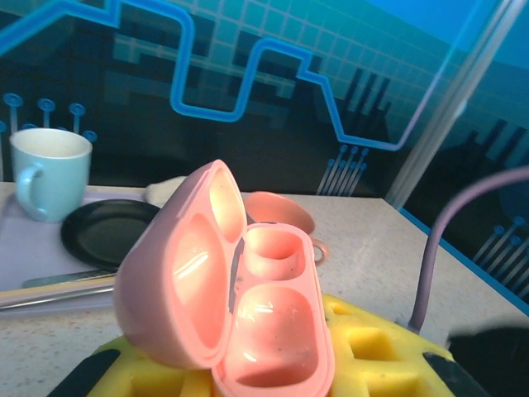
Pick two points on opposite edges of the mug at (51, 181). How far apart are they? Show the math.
Real span ≈ 12.1 cm
Endpoints: (51, 129), (51, 222)
Span in pixels = 222 - 129 = 93 px
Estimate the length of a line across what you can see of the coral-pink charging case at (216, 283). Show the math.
Real span ≈ 4.1 cm
Endpoints: (147, 229), (333, 375)
Span in pixels = √((333 - 147)² + (375 - 229)²) = 236 px
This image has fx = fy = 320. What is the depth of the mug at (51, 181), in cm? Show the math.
Distance from the camera = focal length · real span / span in pixels = 320 · 12.1 / 93 = 41.6 cm
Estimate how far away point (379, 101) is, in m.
0.719
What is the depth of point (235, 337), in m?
0.062
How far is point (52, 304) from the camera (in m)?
0.323
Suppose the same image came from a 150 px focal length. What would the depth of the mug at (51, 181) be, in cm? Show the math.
Distance from the camera = focal length · real span / span in pixels = 150 · 12.1 / 93 = 19.5 cm
